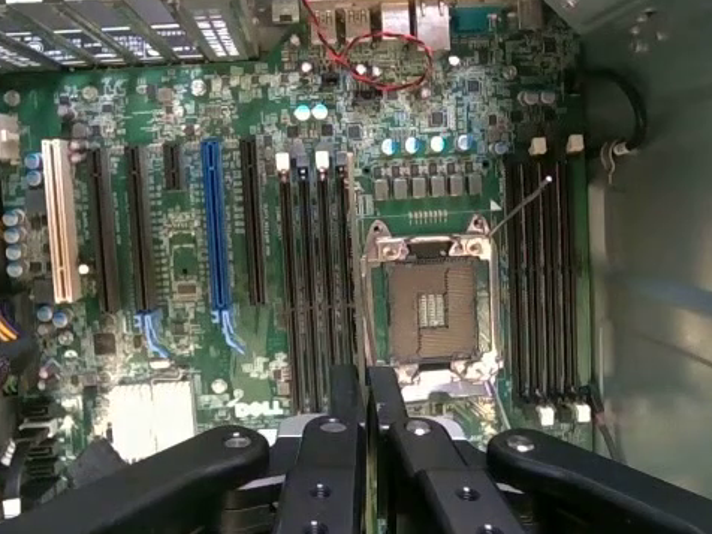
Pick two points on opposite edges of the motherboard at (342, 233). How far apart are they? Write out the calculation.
Actual span ≈ 32.0 cm
Edge pixels: (7, 245), (585, 225)
Span in pixels = √((585 - 7)² + (245 - 225)²) = 578 px
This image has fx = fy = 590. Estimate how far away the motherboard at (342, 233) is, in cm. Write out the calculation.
Depth = focal length × actual span / span in pixels = 590 × 32.0 / 578 = 32.7 cm
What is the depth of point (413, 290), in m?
0.329
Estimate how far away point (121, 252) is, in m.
0.325
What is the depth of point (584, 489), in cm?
9.0
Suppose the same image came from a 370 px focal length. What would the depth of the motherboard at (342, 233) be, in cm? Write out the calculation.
Depth = focal length × actual span / span in pixels = 370 × 32.0 / 578 = 20.5 cm
